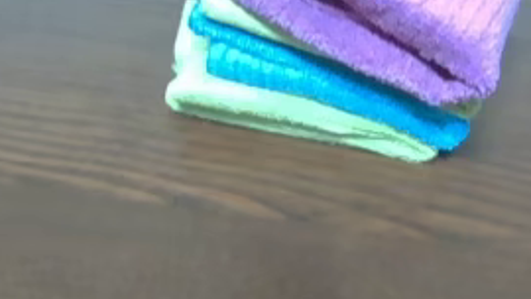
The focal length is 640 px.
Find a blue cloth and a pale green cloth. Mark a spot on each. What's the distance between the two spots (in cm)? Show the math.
Blue cloth: at (254, 61), depth: about 33.6 cm
Pale green cloth: at (219, 4), depth: about 32.1 cm
Offset in the image plane: about 3.0 cm
Depth offset = 33.6 - 32.1 = 1.5 cm
Total distance = sqrt(offset in the image plane^2 + depth offset^2) = sqrt(3.0^2 + 1.5^2) = 3.4 cm
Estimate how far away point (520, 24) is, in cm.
49.0
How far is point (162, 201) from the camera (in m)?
0.33
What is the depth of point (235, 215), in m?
0.32
